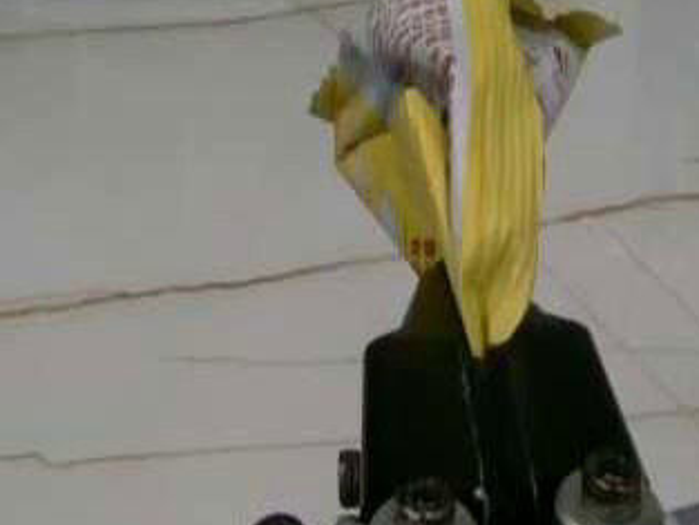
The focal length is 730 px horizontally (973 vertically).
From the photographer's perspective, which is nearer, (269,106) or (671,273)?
(671,273)

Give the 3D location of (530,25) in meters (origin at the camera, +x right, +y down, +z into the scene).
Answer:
(0.038, -0.037, 0.151)

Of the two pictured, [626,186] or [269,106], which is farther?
[269,106]

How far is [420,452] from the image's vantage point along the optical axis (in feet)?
0.336

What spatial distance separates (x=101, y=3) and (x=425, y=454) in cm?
69.2

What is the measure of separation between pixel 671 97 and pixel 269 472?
1.049 feet

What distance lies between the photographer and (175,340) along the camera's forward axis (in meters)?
0.391

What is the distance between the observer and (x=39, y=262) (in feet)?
1.504

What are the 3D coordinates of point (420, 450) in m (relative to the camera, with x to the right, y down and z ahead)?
(0.010, 0.020, 0.102)

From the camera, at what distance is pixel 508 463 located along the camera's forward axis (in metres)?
0.101

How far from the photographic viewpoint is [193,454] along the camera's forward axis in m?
0.339

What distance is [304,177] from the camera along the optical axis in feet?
1.537

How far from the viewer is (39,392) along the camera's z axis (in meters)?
0.383

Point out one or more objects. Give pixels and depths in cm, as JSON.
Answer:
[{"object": "wrapper", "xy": [454, 97], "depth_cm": 12.5}]

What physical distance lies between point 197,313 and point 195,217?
74mm

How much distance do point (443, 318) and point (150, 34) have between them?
0.582 m

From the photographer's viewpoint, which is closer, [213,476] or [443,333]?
[443,333]

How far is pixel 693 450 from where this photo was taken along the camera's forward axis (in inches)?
11.57
